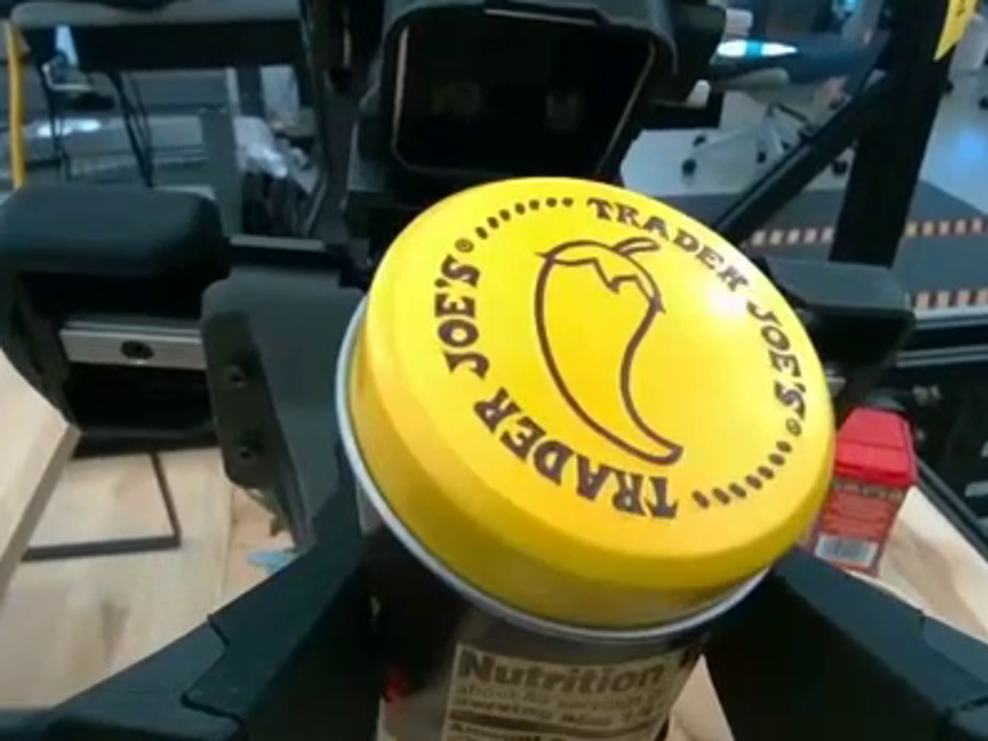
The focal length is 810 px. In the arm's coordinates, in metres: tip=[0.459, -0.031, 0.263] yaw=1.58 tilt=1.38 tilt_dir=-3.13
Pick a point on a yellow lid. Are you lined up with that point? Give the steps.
Yellow lid: at (597, 387)
Where the gripper would land if it went straight down: (547, 556)
Error right in the image ≈ 0.002 m
Error up in the image ≈ -0.022 m (measured in the arm's xy plane; from this camera angle, the point appears above the landing spot)
Image right, in the arm's axes = (cos(yaw), sin(yaw)) = (cos(1.58), sin(1.58)) = (-0.009, 1.000)
Image up, in the arm's axes = (-sin(yaw), cos(yaw)) = (-1.000, -0.009)
Move = error right * image right + error up * image up = 0.002 * (-0.009, 1.000) + (-0.022) * (-1.000, -0.009) = (0.022, 0.002) m
Goal = tip + move = (0.459, -0.031) + (0.022, 0.002) = (0.481, -0.029) m
Length of the move = sqrt(0.022^2 + 0.002^2) = 0.022 m
Lined up (within 0.02 m)? 0.022 >= 0.02, so no
